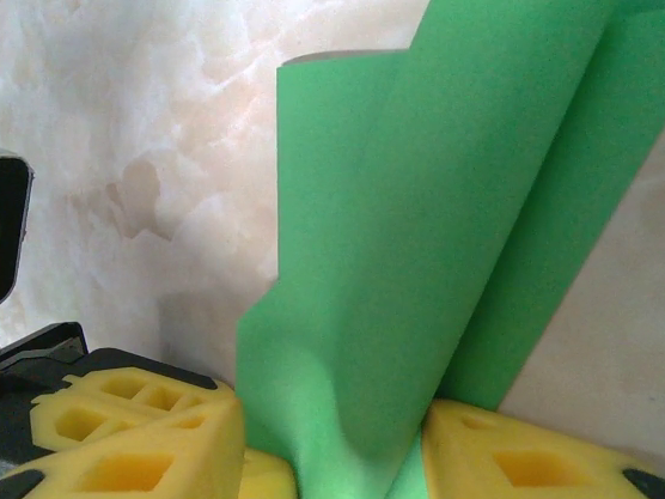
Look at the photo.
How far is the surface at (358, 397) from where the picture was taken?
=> Somewhere near 0.093 meters.
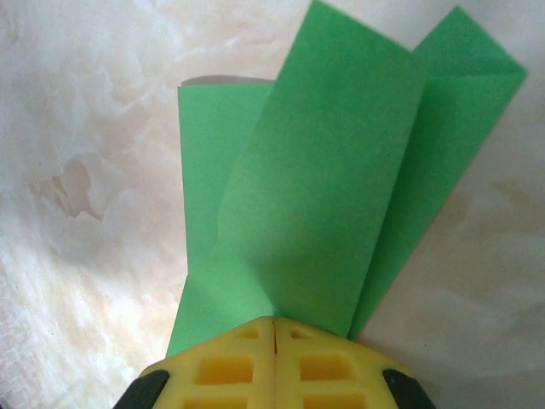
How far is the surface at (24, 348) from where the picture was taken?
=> Somewhere near 0.279 meters.
